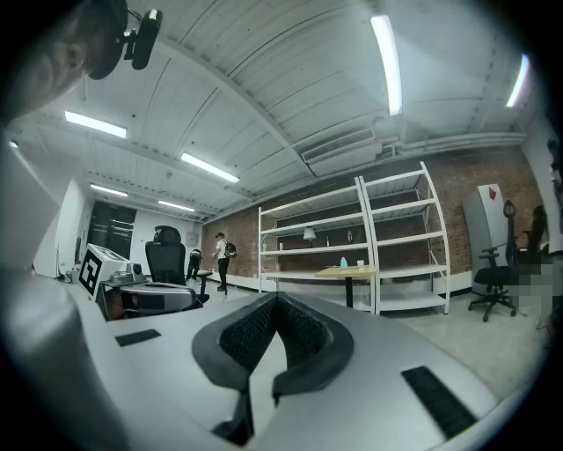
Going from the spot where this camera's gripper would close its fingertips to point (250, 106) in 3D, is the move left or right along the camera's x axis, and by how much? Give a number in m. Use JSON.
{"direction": "left", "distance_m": 0.351}

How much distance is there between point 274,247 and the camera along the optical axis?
3.19 meters

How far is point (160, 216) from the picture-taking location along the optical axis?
172.23 inches

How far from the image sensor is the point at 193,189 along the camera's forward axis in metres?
3.47

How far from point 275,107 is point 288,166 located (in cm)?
137.8

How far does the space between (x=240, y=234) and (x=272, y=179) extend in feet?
6.38

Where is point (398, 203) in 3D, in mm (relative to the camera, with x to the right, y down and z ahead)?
(2069, -388, 1815)

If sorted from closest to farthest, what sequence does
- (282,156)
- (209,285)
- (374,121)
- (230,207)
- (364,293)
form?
(374,121)
(364,293)
(282,156)
(209,285)
(230,207)

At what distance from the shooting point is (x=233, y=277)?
3886 mm

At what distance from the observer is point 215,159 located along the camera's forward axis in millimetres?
2435

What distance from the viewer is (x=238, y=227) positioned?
13.654 ft

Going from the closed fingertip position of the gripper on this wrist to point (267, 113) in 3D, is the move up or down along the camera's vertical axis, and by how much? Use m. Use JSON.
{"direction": "up", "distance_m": 1.692}

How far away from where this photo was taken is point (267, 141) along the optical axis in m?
2.10

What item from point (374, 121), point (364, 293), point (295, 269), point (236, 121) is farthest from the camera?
point (295, 269)

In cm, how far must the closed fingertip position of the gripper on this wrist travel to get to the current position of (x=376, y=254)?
184.1

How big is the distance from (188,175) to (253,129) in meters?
2.09

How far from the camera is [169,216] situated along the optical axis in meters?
4.68

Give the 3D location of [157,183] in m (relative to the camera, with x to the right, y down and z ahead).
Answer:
(-3.386, -1.194, 2.845)

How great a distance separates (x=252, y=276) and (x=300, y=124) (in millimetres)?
3554

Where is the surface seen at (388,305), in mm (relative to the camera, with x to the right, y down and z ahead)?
(1444, 1036, 1303)

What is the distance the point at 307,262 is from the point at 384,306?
5.237ft

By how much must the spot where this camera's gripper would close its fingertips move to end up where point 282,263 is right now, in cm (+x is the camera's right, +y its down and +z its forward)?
(10.3, 81.0, 290.0)

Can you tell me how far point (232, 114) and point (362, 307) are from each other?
10.517ft

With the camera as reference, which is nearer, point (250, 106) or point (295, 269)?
point (250, 106)

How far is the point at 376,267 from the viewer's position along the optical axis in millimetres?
1401

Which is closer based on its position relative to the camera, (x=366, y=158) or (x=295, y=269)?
(x=366, y=158)

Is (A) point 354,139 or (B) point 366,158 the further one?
(B) point 366,158
